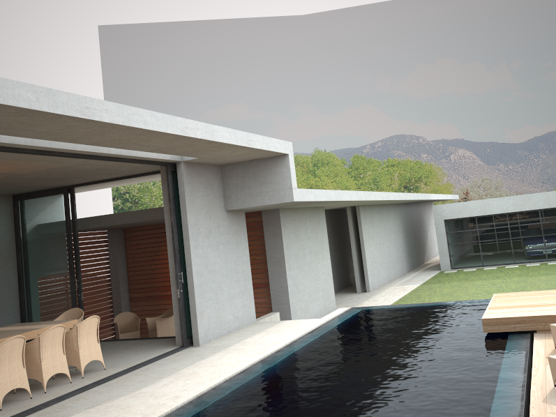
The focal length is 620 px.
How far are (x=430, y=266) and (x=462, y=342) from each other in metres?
20.8

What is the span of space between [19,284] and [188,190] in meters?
5.03

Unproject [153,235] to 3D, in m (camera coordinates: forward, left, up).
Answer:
(16.74, 3.32, -0.71)

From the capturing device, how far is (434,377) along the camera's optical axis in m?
7.13

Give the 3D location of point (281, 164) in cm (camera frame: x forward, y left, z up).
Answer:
(1190, -7, 86)

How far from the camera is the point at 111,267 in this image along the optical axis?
1686 cm

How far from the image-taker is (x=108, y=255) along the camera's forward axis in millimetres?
17111

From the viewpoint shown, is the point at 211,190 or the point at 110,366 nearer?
the point at 110,366

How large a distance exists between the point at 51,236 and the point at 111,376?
16.7 ft

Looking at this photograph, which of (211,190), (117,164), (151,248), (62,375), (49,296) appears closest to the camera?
(62,375)

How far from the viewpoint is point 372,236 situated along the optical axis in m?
22.5

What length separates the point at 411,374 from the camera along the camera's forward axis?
290 inches

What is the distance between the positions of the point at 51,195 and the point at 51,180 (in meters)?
1.62

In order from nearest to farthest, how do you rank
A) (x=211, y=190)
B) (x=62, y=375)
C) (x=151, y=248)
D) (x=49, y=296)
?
(x=62, y=375) → (x=211, y=190) → (x=49, y=296) → (x=151, y=248)

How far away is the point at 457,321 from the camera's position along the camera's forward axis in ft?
34.0

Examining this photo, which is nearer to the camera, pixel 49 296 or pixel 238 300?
pixel 238 300

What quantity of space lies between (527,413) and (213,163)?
7.59m

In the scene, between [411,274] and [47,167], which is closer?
[47,167]

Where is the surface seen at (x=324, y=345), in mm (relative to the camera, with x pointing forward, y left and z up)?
(9762, -720, -2120)

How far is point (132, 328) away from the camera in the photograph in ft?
50.2

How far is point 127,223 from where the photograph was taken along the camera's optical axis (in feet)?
43.8

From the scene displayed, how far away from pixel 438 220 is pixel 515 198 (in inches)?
128

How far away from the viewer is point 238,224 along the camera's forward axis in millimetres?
12853
